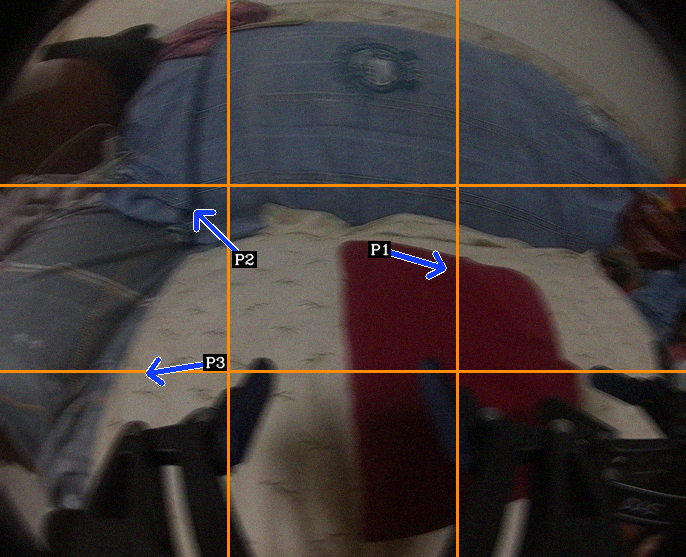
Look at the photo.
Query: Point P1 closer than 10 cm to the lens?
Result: No
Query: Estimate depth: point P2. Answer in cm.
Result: 41.0 cm
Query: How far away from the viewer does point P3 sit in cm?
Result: 19.7 cm
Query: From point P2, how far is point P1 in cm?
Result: 42.4 cm
